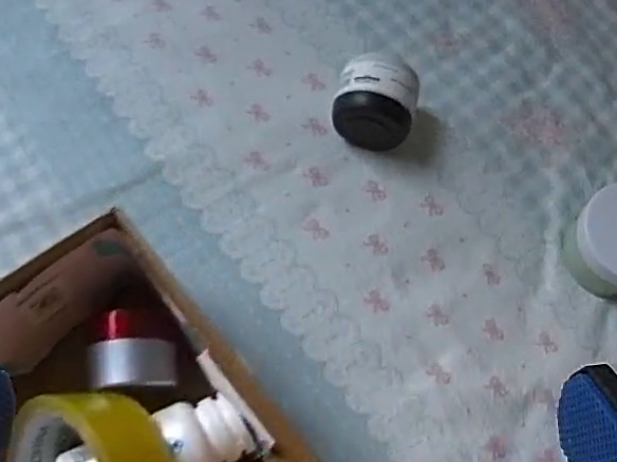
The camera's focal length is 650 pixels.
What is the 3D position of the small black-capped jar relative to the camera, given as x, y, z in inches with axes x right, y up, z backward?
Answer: (2.1, 2.1, -16.1)
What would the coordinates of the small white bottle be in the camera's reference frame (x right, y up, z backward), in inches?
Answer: (-1.8, -5.3, -12.7)
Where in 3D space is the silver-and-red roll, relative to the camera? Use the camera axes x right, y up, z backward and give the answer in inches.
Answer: (-3.3, -3.6, -13.2)
